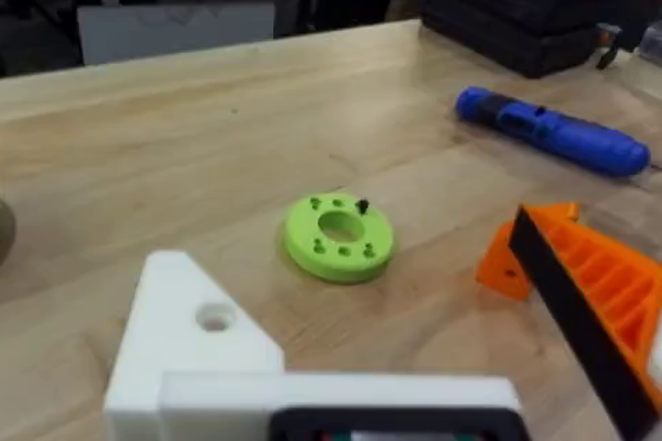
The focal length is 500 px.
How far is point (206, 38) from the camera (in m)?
1.610
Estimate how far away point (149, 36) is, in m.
1.552
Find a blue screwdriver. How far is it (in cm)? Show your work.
Position in the image: (597, 147)
Edges: (556, 155), (569, 117)
Span in pixels = √((569 − 556)² + (155 − 117)²) = 40 px
True span ≈ 4.3 cm
Depth = focal length × true span ÷ span in pixels = 500 × 4.3 ÷ 40 = 53.8 cm
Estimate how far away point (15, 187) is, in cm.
42.6
